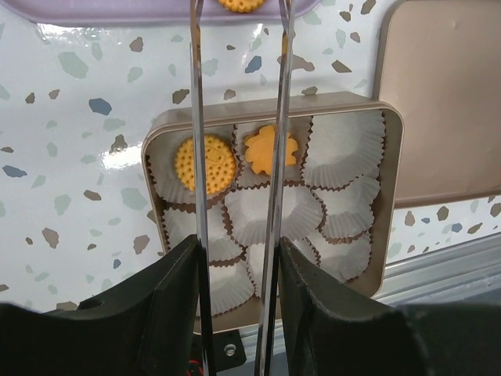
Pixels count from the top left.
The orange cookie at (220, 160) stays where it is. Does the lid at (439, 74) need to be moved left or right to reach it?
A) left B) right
A) left

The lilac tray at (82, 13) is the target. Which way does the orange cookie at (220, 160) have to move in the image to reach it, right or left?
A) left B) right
A) left

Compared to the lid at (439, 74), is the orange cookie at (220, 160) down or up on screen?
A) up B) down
B) down

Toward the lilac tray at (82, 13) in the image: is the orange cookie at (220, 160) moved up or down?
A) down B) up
B) up

